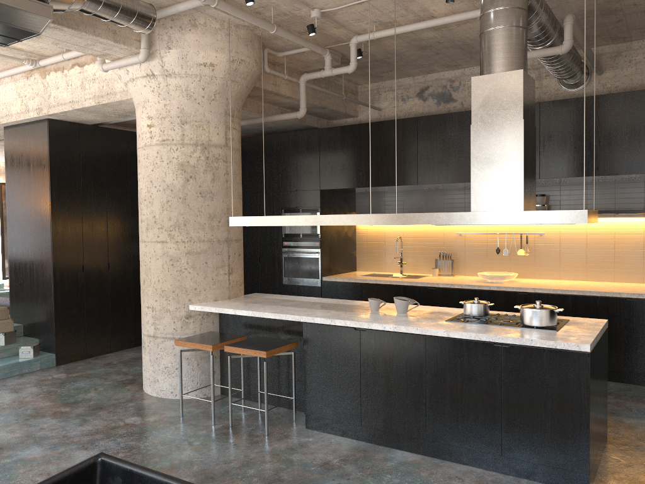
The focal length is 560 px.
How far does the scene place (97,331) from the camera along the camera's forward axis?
7.33 m

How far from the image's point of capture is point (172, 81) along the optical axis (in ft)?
17.5

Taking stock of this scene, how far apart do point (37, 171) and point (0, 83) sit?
1245 mm

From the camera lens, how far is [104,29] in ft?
15.7

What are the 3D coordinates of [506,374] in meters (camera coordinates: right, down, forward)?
(1.24, 0.89, 3.76)

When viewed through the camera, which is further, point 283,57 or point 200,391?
point 283,57

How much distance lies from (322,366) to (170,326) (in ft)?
5.84

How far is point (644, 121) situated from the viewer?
5.64 meters

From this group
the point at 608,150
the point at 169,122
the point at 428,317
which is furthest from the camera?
the point at 608,150

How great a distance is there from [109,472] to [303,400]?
2.85 metres

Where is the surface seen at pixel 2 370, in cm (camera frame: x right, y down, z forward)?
(-361, 146, 631)

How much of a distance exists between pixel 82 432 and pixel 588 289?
17.2 ft

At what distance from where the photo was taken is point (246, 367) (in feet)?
17.9

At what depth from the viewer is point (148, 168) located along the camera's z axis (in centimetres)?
554

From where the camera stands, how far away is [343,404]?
446 centimetres

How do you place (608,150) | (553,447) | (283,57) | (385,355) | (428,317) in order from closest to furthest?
1. (553,447)
2. (385,355)
3. (428,317)
4. (608,150)
5. (283,57)

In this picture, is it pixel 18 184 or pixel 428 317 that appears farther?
pixel 18 184

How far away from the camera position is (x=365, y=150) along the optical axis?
24.2ft

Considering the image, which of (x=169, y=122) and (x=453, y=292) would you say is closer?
(x=169, y=122)

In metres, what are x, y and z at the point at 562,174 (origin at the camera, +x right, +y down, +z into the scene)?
(2.61, -0.73, 6.07)

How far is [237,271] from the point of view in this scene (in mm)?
5835

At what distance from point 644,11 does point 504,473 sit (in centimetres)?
472

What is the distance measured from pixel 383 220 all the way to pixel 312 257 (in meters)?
3.51
